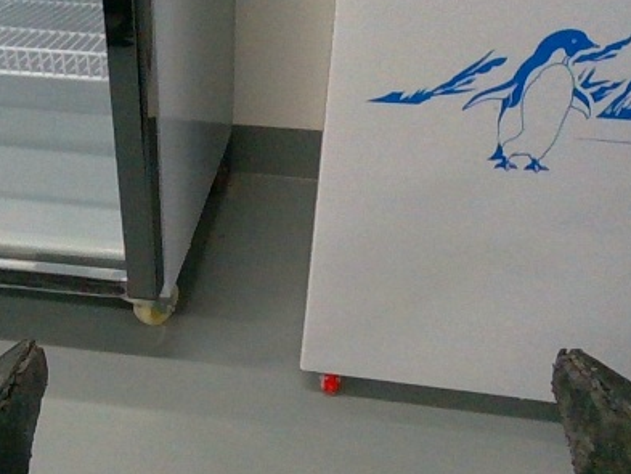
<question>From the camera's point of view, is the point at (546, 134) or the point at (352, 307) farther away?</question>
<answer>The point at (352, 307) is more distant.</answer>
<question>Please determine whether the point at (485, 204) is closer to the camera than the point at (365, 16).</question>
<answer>No</answer>
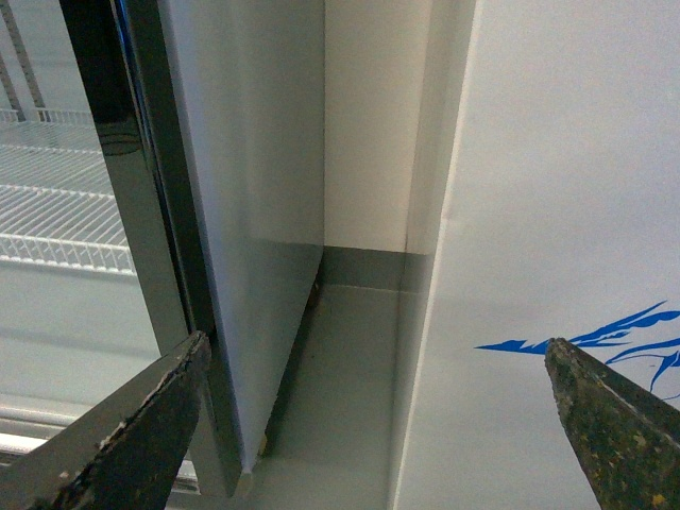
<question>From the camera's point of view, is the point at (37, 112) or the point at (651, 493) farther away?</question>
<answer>The point at (37, 112) is more distant.</answer>
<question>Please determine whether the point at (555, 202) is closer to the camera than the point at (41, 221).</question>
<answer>Yes</answer>
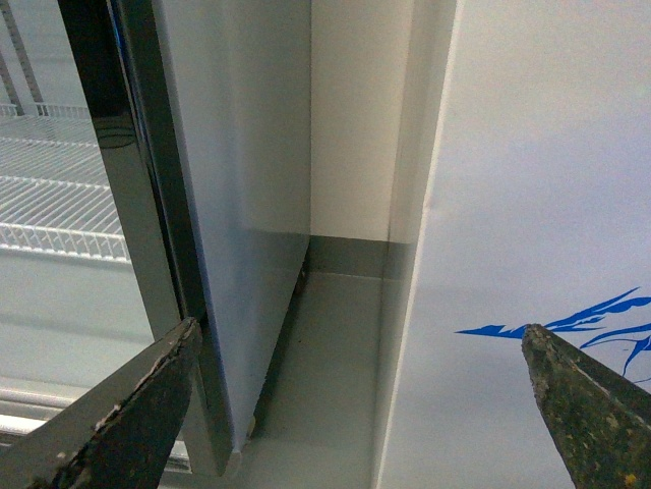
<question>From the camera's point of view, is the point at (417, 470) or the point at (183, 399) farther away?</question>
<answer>The point at (417, 470) is more distant.</answer>
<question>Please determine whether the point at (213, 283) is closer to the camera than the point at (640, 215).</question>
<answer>No</answer>
